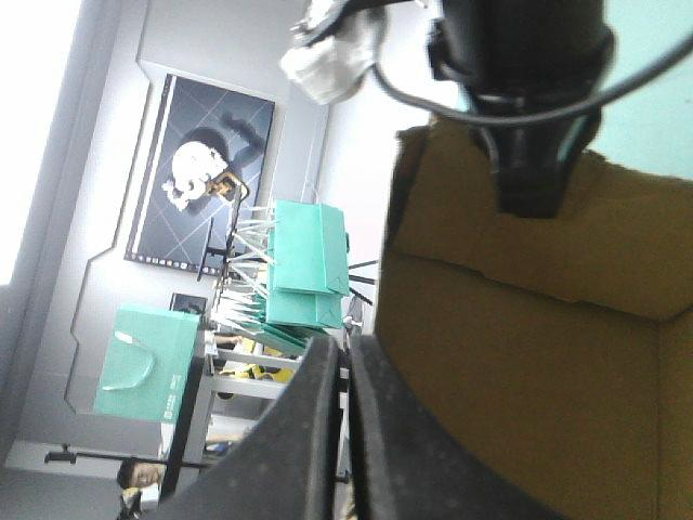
What's the range from the camera to the point at (251,68) (meters)? Number only.
5.07
I wonder if the point at (175,450) is further away from the camera than the point at (89,50). (Y/N)
N
Next, the distance between the point at (146,404) and the point at (217,238). I need it in meters. Number only.
3.16
Tell me how far into the scene the point at (217,238) sits, measured from the camera. I need it in meters. Number only.
5.26
Does the camera see the point at (152,40) from a shorter distance than the point at (146,404)? (Y/N)
N
Camera-to-point at (27,195) range (meters)? Number only.
4.49
